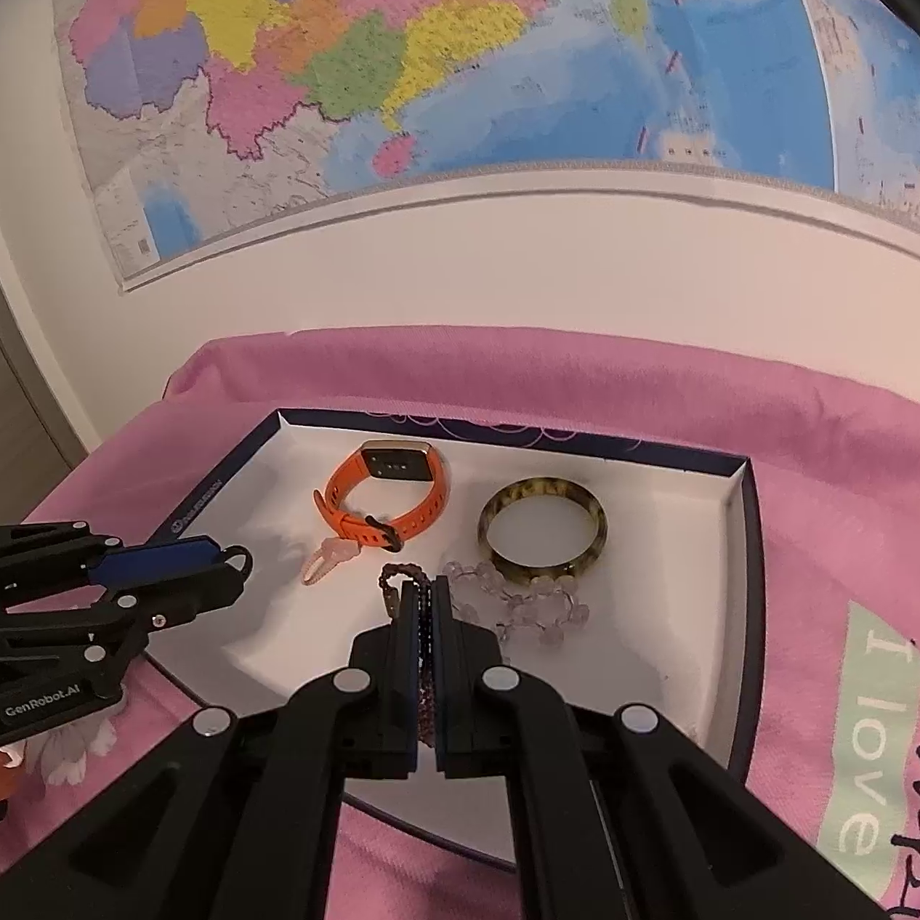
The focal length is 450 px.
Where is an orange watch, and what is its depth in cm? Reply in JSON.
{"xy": [378, 458], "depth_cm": 25.4}
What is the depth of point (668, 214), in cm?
19.1
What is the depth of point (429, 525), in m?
0.227
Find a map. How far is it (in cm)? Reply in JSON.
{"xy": [241, 136], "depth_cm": 27.3}
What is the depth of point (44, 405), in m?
0.950
